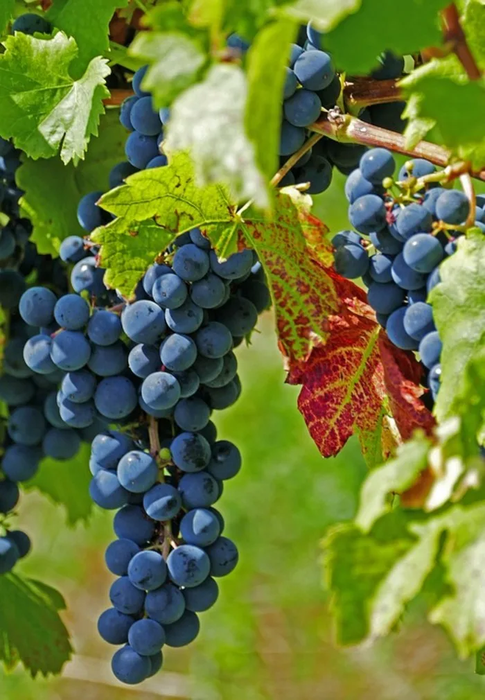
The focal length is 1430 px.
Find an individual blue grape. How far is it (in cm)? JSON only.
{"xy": [143, 321], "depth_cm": 56.3}
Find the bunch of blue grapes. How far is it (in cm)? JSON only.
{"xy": [402, 247], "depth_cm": 54.0}
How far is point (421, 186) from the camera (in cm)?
52.3
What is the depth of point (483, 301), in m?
0.495
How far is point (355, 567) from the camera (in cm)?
42.9
